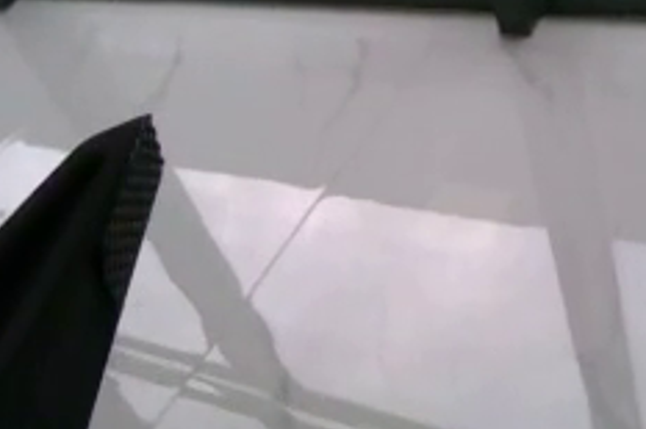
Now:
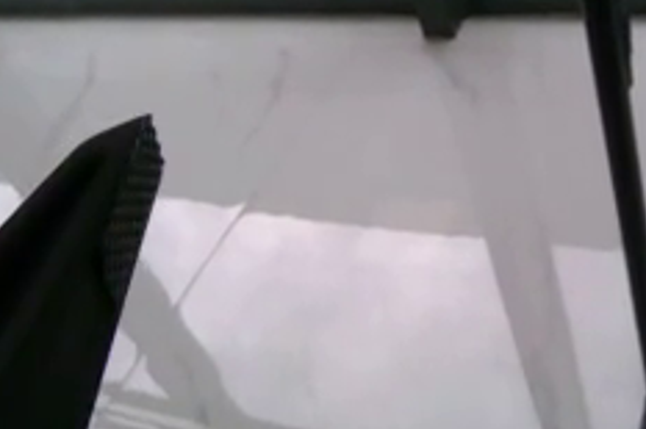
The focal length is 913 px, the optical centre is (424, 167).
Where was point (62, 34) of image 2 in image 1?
[147, 14]
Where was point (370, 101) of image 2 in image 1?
[442, 90]
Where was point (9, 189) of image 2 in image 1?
hidden
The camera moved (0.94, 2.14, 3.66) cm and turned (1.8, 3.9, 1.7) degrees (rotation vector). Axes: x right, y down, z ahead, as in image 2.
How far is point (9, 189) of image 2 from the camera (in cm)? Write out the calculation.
Match in image 1: hidden, so can't triangulate
Estimated depth ≈ 127.4 cm
